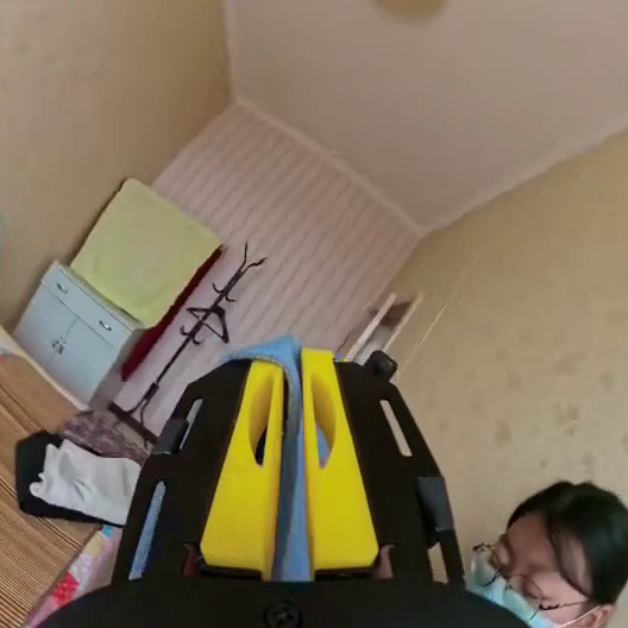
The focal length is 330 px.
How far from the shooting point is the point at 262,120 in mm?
3480

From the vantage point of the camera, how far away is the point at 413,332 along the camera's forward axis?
2.22 metres

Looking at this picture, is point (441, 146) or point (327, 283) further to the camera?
point (327, 283)

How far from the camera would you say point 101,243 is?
8.704ft

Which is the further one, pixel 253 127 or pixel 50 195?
pixel 253 127

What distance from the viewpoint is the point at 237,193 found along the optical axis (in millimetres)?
3345

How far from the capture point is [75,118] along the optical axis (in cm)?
172.9

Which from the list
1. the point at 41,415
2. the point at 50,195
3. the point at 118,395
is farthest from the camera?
the point at 118,395

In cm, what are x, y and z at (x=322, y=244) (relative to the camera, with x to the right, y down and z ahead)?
(9.5, -73.1, 349.6)

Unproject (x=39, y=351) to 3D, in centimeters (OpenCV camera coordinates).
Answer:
(-238.8, 25.4, 231.7)

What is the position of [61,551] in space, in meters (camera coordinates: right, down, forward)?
(-0.737, 0.662, 0.633)

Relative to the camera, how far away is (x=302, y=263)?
11.252 ft

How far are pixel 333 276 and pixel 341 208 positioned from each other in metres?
0.77

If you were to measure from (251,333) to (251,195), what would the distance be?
4.708 ft

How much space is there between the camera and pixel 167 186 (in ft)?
10.48

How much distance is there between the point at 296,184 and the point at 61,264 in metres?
2.46

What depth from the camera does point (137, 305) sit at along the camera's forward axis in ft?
8.97

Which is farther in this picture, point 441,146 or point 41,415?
point 441,146

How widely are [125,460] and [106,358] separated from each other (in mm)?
1746

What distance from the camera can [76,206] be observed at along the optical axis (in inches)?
91.30

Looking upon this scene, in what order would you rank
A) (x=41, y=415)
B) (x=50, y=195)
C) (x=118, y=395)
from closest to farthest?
1. (x=41, y=415)
2. (x=50, y=195)
3. (x=118, y=395)

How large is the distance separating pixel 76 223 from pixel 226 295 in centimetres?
153.4

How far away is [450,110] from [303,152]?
1.85 meters
